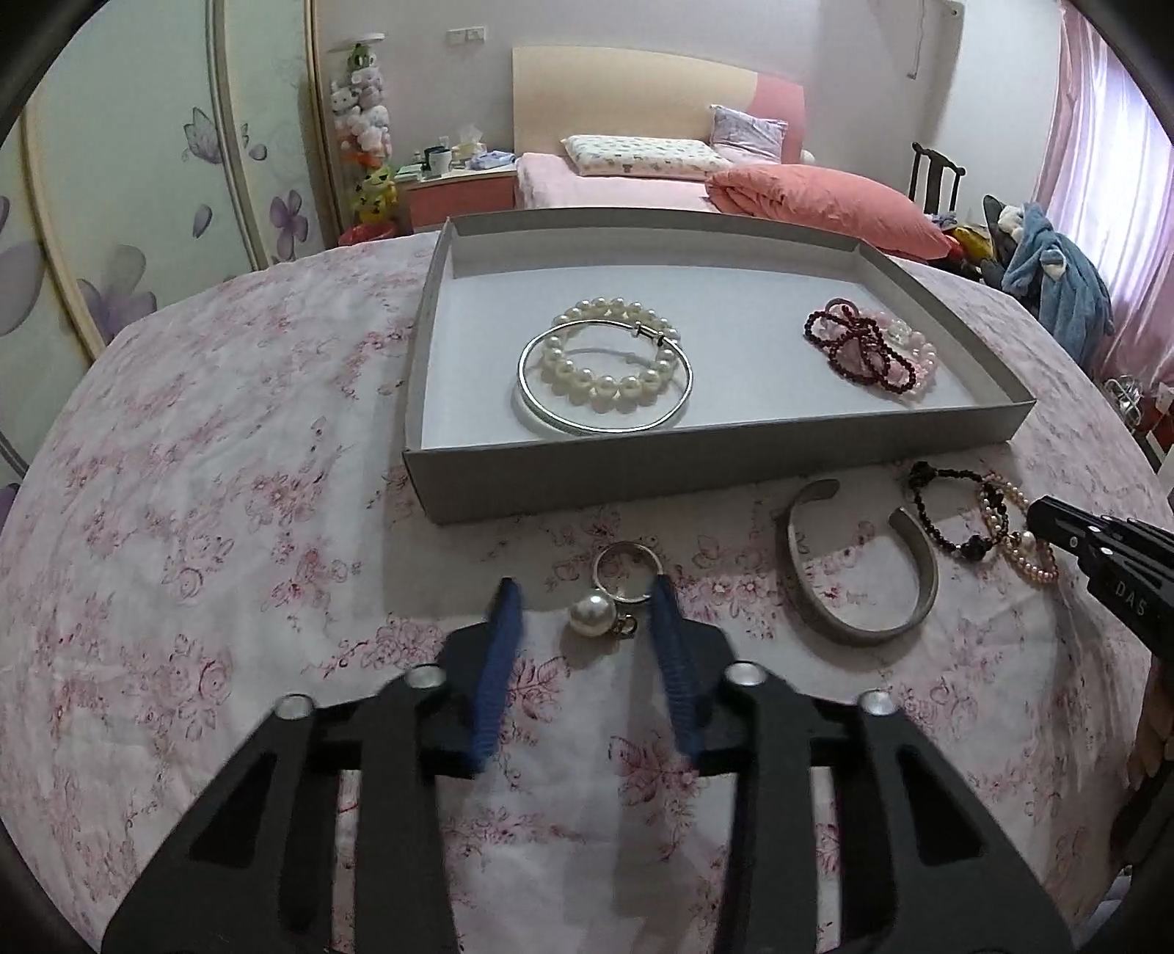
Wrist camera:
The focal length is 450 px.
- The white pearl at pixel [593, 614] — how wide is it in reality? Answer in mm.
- Approximately 13 millimeters.
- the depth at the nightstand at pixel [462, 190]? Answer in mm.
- Approximately 1525 millimeters.
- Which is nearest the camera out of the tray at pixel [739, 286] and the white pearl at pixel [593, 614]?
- The white pearl.
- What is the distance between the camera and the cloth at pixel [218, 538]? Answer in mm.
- Approximately 133 millimeters.
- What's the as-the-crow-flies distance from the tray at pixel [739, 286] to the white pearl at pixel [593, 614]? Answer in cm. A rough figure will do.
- Approximately 24 centimeters.
